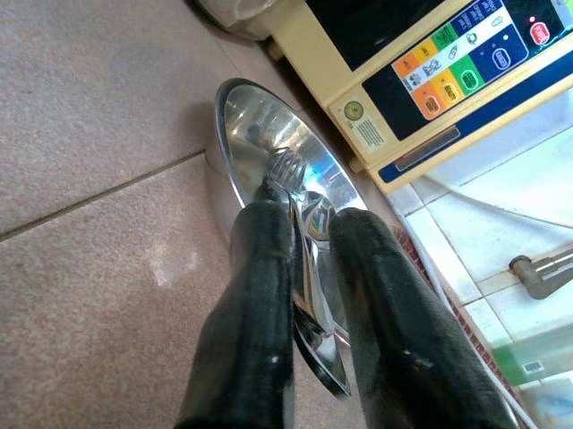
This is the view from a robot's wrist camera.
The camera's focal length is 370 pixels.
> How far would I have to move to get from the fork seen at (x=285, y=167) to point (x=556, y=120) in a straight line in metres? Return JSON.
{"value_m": 0.435}
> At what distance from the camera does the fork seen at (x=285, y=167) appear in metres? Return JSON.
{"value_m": 0.237}
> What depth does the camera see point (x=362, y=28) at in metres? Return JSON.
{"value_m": 0.326}
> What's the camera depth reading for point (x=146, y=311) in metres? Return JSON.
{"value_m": 0.111}
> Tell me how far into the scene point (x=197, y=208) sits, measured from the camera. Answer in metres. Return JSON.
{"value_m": 0.156}
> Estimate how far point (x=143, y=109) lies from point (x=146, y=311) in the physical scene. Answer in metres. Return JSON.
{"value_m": 0.094}
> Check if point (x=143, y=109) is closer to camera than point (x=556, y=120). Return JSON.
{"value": true}
